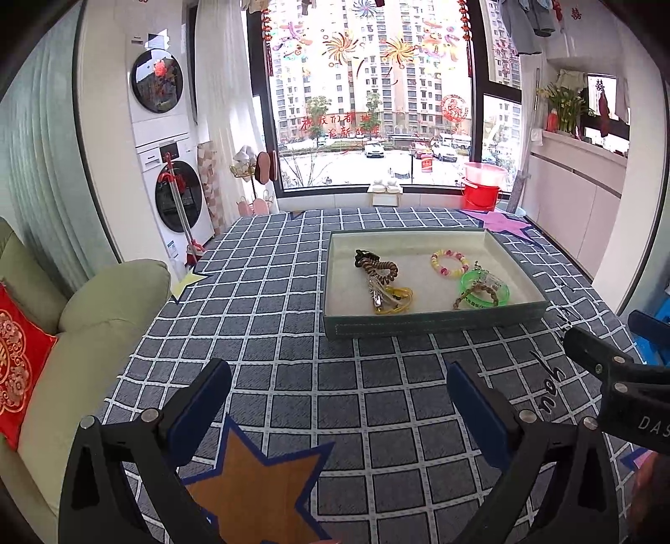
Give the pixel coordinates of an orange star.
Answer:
(254,488)

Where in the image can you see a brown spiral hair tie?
[379,267]

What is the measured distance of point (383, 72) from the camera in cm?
145.3

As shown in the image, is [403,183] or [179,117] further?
[403,183]

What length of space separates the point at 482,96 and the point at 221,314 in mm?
2291

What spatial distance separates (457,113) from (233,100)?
1.745 metres

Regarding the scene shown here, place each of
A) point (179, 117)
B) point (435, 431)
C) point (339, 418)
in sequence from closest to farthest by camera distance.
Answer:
point (435, 431) → point (339, 418) → point (179, 117)

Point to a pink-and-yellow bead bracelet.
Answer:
(451, 261)

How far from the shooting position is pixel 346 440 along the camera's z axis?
22.7 centimetres

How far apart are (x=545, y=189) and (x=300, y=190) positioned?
2.035m

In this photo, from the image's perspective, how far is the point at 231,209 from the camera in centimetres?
182.4

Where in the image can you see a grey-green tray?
(434, 325)

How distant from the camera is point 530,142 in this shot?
145.4 centimetres

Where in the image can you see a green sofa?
(93, 331)

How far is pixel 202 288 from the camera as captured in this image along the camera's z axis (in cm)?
46.8

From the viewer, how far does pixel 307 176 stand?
203.9 centimetres

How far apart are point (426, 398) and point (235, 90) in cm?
216.0

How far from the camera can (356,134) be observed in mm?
1804

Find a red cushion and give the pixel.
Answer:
(16, 365)

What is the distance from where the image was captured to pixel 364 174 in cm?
199.4

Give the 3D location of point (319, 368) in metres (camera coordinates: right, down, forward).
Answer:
(-0.022, 0.102, 0.308)

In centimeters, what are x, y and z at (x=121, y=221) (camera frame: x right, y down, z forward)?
(-86.5, -25.9, 74.3)

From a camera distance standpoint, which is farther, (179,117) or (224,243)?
(179,117)
